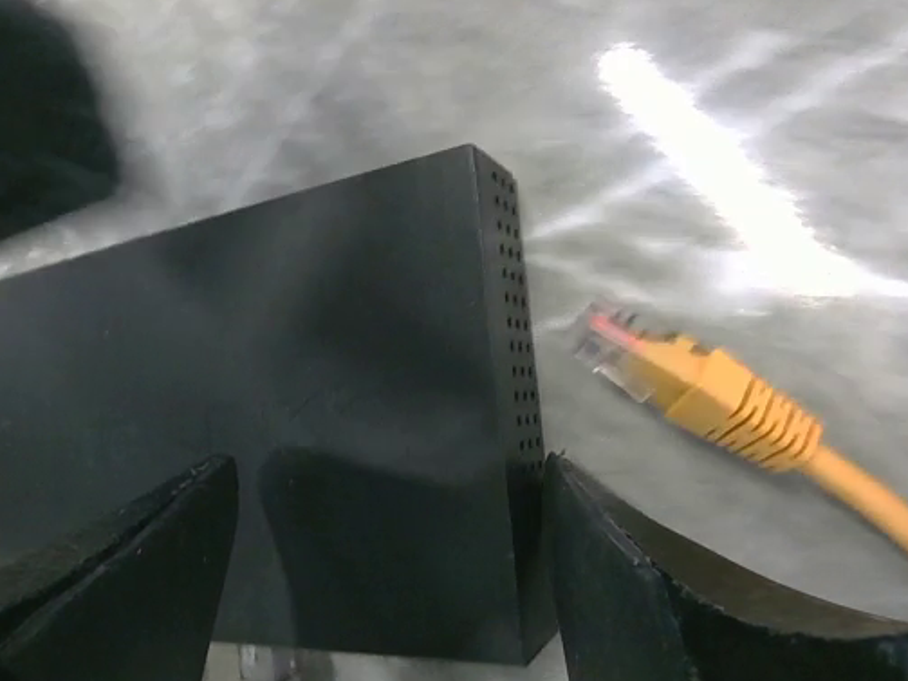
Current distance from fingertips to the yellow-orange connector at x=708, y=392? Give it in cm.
6.6 cm.
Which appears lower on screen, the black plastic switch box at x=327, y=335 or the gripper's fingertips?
The gripper's fingertips.
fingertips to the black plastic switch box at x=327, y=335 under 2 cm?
No.
